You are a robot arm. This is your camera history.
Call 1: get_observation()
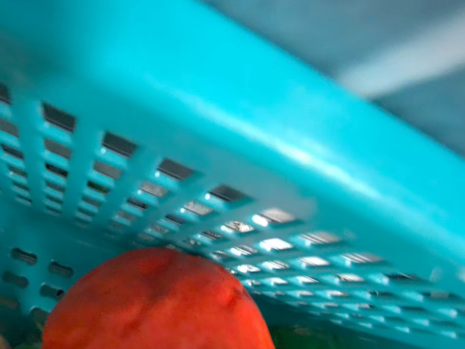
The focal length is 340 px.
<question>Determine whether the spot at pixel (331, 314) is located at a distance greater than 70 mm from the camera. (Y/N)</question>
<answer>Y</answer>
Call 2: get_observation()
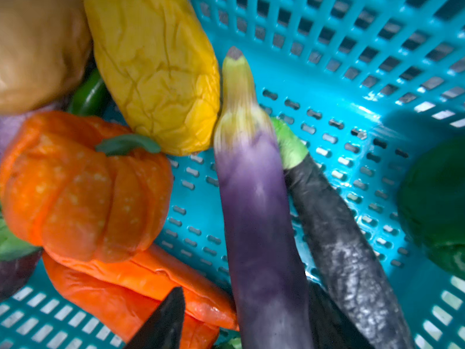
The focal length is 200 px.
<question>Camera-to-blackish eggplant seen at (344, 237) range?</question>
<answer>96 mm</answer>
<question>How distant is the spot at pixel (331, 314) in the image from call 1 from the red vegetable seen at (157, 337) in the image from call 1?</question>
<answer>71 mm</answer>
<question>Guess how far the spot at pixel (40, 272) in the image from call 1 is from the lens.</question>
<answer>108 mm</answer>
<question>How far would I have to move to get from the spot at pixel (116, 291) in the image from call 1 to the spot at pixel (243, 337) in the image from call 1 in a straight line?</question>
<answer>33 mm</answer>
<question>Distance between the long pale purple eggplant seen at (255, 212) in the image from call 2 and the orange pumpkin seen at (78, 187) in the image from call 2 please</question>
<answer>67 mm</answer>
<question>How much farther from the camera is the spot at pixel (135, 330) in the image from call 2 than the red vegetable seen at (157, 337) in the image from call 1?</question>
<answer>39 mm</answer>
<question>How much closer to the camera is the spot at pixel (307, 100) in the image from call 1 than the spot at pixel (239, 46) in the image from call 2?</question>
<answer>63 mm</answer>
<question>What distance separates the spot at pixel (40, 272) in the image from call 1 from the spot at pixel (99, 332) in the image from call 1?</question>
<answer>54 mm</answer>
